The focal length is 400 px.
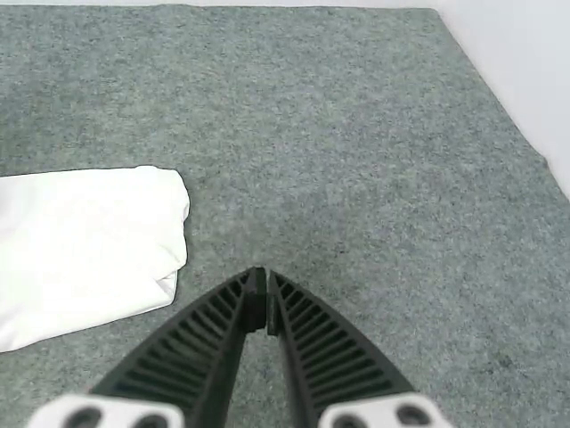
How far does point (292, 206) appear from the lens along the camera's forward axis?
1.260ft

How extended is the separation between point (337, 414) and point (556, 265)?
16.70 inches

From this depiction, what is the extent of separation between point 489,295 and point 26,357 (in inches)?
15.15

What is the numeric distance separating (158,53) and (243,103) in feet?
0.370

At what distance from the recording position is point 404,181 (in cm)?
42.6

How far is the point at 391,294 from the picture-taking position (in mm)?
359

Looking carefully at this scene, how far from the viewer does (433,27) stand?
1.882ft

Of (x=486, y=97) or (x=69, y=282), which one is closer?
(x=69, y=282)

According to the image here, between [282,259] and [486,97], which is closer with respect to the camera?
[282,259]

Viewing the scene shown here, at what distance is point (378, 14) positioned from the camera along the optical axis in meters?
0.563

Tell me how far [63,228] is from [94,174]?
0.057 meters

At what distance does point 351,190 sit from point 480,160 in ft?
0.555

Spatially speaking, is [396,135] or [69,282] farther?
[396,135]

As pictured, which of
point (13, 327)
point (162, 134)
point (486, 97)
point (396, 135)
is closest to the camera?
point (13, 327)

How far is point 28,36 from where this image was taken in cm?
42.5

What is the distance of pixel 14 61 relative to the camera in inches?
15.95

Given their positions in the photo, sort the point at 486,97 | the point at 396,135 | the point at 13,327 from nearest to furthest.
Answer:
the point at 13,327
the point at 396,135
the point at 486,97

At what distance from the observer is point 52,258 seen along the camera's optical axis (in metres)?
0.317

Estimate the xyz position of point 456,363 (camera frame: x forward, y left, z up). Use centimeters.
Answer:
(34.0, -13.7, -12.5)

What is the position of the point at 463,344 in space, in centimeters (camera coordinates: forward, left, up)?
(34.9, -14.7, -11.3)

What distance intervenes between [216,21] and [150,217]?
278 millimetres

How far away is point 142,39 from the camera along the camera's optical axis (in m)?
0.453

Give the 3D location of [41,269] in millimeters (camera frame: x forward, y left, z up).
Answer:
(311, 195, -43)
